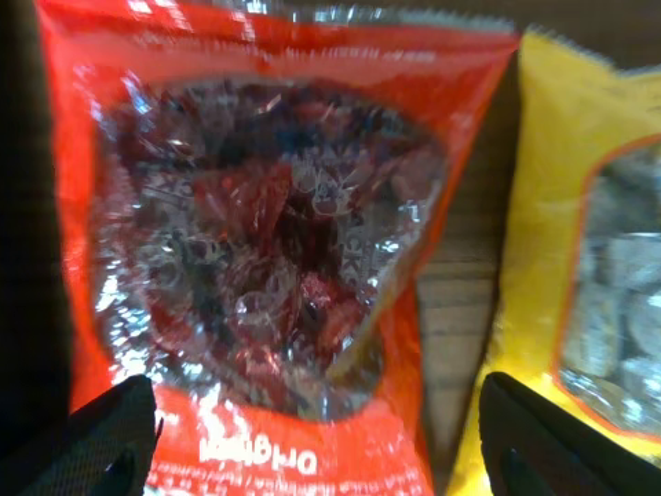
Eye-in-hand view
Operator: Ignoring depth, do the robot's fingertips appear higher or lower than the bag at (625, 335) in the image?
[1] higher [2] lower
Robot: 2
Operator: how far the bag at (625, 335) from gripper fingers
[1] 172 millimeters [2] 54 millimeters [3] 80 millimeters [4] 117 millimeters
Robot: 3
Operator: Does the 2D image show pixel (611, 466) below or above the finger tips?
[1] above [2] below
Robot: 2
